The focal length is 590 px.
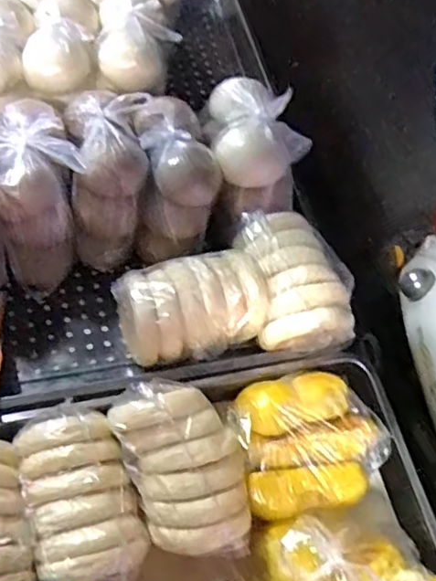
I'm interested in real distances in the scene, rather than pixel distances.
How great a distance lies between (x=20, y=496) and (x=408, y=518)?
0.472 metres

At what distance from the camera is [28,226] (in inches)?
29.28

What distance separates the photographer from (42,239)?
2.525ft

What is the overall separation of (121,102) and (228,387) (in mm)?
400

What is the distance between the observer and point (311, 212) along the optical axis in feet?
5.027

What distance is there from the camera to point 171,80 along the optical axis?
1.040m

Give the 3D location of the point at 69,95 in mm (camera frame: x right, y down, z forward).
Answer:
(-212, -277, 823)

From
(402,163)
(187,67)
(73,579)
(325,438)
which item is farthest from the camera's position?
(402,163)

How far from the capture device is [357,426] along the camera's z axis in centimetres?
72.9

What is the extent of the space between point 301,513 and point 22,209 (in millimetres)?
492

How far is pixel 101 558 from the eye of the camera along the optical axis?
57.9 centimetres

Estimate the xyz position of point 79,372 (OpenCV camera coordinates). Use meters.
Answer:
(-0.186, 0.110, 0.774)

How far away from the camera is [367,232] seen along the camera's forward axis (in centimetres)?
149.9

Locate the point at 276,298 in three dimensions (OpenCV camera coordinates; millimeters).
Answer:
(73, 10, 772)

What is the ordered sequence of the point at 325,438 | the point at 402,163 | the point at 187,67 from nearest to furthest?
the point at 325,438, the point at 187,67, the point at 402,163

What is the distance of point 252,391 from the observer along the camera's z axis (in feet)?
2.460

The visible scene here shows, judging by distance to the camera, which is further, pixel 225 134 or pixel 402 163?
pixel 402 163

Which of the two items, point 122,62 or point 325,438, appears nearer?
point 325,438

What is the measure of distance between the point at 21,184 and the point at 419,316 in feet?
2.966

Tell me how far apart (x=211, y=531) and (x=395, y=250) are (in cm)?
100.9

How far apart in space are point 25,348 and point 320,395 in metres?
0.393

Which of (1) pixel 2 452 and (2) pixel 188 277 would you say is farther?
(2) pixel 188 277

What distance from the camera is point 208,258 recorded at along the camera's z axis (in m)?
0.808
